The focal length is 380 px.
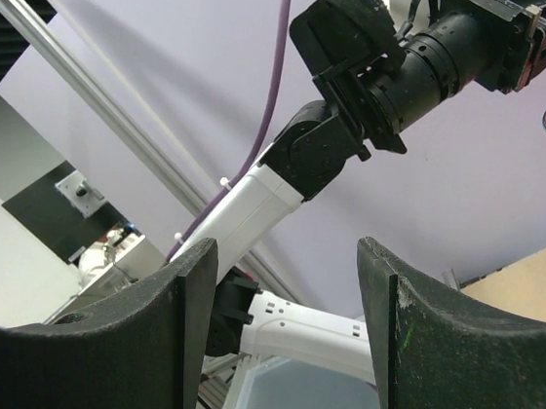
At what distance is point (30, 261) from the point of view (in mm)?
2502

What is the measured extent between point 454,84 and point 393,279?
254mm

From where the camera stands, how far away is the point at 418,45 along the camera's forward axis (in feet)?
0.941

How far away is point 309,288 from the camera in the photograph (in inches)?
32.99

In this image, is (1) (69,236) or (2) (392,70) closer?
(2) (392,70)

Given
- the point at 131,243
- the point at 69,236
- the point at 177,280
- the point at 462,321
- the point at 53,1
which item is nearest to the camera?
the point at 462,321

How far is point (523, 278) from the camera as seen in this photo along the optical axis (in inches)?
23.44

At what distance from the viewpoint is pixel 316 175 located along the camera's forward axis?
328 millimetres

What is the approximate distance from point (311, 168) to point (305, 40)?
101 mm

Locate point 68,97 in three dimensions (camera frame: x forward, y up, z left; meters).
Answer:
(0.863, 0.237, 0.453)

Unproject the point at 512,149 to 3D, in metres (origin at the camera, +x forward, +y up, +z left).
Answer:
(0.595, 0.089, -0.386)

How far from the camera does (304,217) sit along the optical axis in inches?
30.03

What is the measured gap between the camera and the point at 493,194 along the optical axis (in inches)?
24.94

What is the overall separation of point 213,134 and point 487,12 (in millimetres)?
547

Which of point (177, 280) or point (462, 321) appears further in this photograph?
point (177, 280)

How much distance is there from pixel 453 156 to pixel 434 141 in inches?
1.64

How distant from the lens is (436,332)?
6.8 centimetres

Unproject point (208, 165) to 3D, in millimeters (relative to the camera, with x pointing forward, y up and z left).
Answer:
(781, 80, 130)

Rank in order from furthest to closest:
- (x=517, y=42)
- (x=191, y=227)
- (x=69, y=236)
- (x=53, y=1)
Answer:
(x=69, y=236) → (x=53, y=1) → (x=191, y=227) → (x=517, y=42)

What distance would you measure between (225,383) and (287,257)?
628 mm

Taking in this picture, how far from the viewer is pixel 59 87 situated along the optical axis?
85.7 centimetres

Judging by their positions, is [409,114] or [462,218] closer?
[409,114]

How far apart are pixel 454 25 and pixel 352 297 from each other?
625mm
